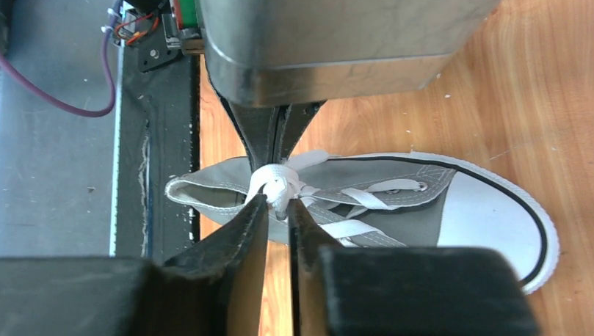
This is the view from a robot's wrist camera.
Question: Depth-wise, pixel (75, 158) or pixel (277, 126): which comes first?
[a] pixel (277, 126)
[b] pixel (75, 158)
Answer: a

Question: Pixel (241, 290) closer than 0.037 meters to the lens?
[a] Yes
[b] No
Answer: b

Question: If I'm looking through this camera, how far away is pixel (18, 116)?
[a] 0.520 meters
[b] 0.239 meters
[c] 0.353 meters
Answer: a

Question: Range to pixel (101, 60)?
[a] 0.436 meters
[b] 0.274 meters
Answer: a

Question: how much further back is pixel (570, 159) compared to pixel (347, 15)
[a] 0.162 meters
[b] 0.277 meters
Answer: a

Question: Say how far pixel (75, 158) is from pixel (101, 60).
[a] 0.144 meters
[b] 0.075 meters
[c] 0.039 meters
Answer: a

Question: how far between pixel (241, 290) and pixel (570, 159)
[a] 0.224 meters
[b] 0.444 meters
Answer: a

